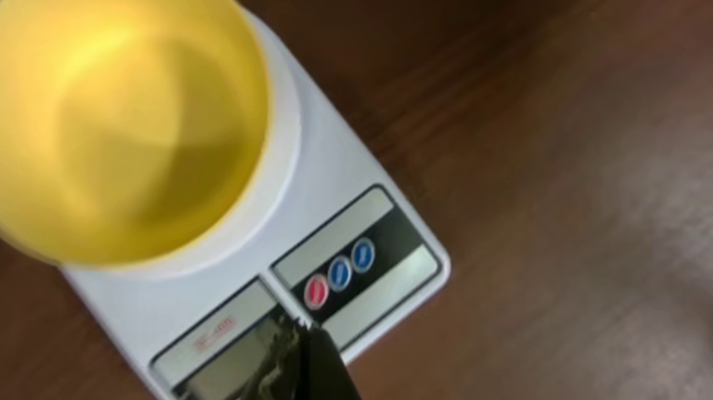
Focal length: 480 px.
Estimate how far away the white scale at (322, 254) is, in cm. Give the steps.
Real size ≈ 15.3 cm
Edge pixels: (114, 341), (359, 142)
Size in the image = √((359 - 114)² + (341 - 142)²) = 316 px
Distance from the camera = focal length × real size / size in the image = 480 × 15.3 / 316 = 23.2 cm
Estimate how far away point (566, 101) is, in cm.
26.5
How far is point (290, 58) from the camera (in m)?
0.244
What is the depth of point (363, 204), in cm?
23.7
